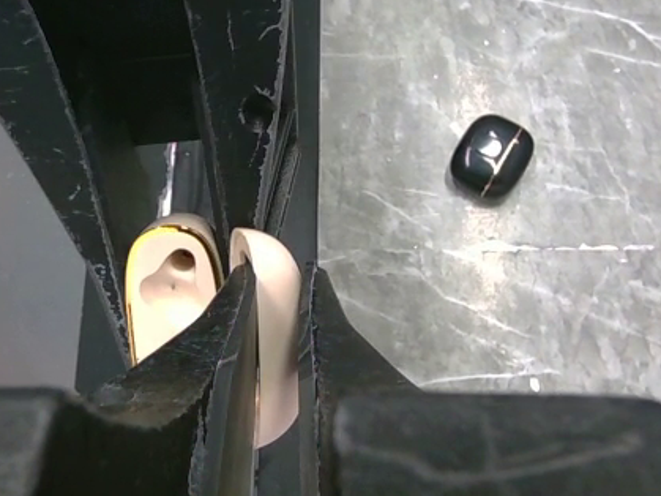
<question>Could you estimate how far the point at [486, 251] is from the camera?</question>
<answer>Depth: 15.9 in.</answer>
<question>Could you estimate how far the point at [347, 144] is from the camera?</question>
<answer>Depth: 16.9 in.</answer>
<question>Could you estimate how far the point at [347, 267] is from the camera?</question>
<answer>Depth: 16.1 in.</answer>
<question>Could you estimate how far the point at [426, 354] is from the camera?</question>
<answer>Depth: 15.5 in.</answer>
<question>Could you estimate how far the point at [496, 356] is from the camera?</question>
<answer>Depth: 15.4 in.</answer>
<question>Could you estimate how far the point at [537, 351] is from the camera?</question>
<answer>Depth: 15.3 in.</answer>
